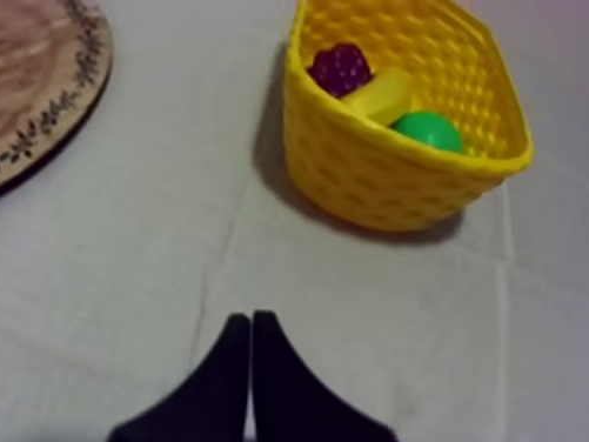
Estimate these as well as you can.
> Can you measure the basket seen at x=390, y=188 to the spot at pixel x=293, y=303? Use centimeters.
About 9.2 centimeters, straight-line.
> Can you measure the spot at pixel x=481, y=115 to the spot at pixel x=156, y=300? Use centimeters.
About 29.1 centimeters, straight-line.
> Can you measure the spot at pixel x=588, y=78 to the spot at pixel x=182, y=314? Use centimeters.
About 69.0 centimeters, straight-line.
